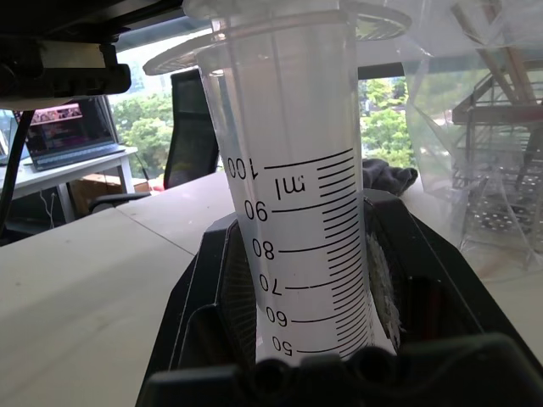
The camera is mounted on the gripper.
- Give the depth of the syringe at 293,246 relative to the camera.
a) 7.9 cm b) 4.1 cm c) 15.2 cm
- a) 7.9 cm
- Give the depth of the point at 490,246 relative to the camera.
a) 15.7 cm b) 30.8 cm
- b) 30.8 cm
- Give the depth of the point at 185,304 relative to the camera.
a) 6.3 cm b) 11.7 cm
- a) 6.3 cm
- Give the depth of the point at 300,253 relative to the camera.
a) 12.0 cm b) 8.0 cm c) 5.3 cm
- b) 8.0 cm
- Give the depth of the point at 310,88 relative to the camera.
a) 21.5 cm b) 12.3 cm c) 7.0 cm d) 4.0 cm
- c) 7.0 cm
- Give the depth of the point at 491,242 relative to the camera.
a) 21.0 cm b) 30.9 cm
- b) 30.9 cm
